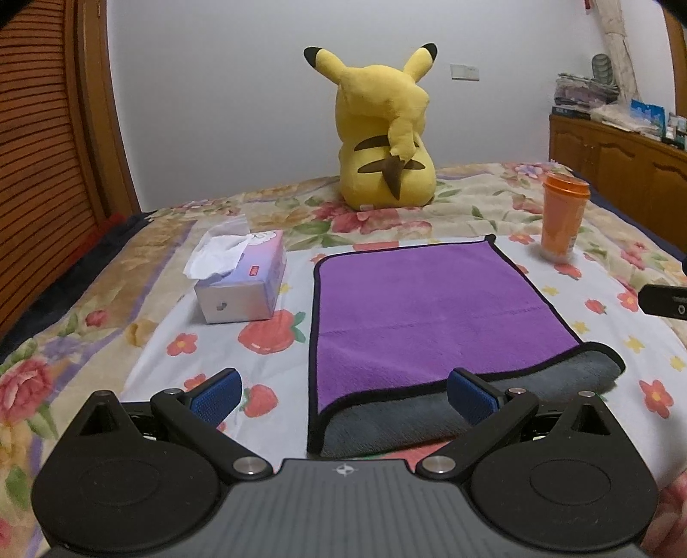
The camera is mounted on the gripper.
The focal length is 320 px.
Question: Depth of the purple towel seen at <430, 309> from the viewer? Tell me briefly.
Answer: Maybe 0.4 metres.

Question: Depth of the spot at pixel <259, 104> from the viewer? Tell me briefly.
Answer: Maybe 1.4 metres.

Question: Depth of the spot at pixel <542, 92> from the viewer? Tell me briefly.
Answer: Maybe 1.4 metres.

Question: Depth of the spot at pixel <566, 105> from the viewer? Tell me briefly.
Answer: Maybe 1.3 metres.

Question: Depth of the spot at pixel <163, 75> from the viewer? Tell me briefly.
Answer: Maybe 1.2 metres.

